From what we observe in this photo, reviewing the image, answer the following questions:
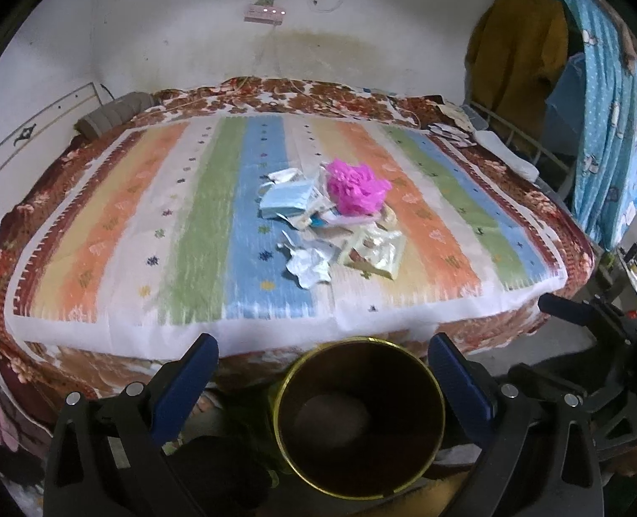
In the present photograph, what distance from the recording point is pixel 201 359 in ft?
0.305

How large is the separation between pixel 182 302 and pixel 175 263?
74 mm

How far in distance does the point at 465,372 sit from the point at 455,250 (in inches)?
17.66

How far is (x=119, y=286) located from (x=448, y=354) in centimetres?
42.1

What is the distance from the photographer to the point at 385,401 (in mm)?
451

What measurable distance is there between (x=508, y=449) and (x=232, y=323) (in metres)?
0.317

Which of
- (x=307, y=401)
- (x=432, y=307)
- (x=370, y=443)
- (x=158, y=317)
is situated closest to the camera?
(x=158, y=317)

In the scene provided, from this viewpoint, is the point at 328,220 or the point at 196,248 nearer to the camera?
the point at 196,248

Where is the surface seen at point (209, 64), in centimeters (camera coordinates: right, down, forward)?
(-54.7, -97.0, 92.6)

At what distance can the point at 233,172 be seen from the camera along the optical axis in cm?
55.0

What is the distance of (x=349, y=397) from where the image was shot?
0.530m

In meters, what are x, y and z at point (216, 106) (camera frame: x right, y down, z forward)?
(-0.431, -0.643, 0.887)

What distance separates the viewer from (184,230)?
40.4 cm

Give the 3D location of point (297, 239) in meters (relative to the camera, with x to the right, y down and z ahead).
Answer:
(-0.035, -0.032, 0.420)

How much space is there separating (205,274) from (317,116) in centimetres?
83.1

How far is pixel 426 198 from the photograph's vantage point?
0.580 m

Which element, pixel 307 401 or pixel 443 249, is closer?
pixel 443 249

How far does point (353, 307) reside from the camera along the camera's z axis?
35.3 centimetres

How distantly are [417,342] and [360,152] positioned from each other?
0.544m

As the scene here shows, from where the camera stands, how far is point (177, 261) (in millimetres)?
357

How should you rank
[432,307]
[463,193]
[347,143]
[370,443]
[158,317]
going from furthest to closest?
[347,143] > [463,193] > [370,443] > [432,307] > [158,317]

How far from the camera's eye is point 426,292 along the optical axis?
382 mm

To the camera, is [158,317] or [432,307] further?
[432,307]
